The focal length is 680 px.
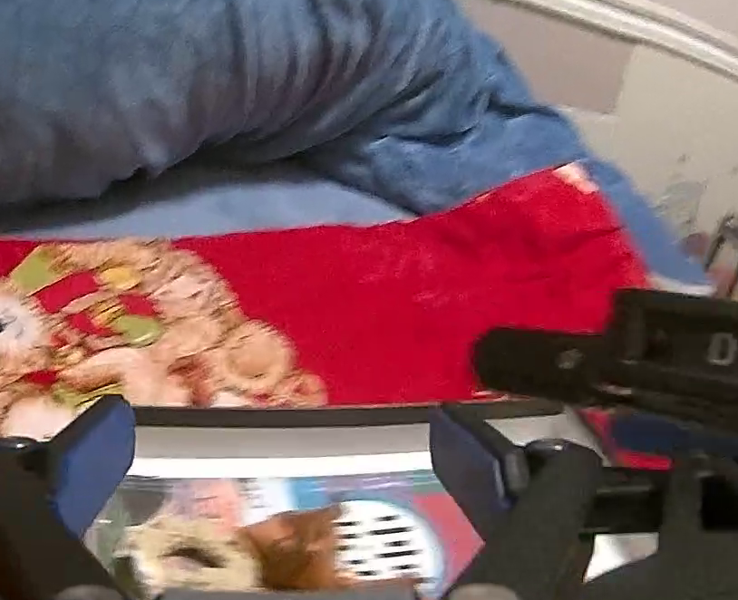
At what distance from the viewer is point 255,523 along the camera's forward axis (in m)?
0.34

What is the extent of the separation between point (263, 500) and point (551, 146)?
0.66 meters

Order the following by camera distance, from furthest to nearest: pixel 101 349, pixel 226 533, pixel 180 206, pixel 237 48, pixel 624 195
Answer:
pixel 624 195 → pixel 180 206 → pixel 237 48 → pixel 101 349 → pixel 226 533

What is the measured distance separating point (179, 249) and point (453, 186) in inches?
14.58

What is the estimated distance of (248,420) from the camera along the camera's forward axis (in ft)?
1.24

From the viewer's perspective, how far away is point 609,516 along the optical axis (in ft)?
0.31

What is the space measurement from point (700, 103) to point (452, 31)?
951 mm

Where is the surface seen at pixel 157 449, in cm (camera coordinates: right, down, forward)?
(-11.7, 8.5, 36.0)

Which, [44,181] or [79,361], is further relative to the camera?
[44,181]

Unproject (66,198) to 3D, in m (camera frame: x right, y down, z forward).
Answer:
(-0.288, -0.095, 0.595)

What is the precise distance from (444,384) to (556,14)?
1.01 meters

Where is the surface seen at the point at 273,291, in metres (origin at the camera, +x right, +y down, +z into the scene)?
(-0.080, -0.007, 0.560)

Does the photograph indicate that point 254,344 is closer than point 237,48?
Yes

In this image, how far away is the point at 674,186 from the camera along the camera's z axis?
153.9 cm

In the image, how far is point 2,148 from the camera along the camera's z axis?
0.49 meters

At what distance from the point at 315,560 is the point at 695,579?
259 mm

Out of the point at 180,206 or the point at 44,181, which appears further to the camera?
the point at 180,206

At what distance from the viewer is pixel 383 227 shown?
2.335ft

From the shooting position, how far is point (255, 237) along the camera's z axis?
2.058 ft

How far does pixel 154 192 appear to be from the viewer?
0.69m

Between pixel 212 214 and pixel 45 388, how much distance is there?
1.085 feet

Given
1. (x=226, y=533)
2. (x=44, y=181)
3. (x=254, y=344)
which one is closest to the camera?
(x=226, y=533)

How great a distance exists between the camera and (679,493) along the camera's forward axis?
8.4 centimetres
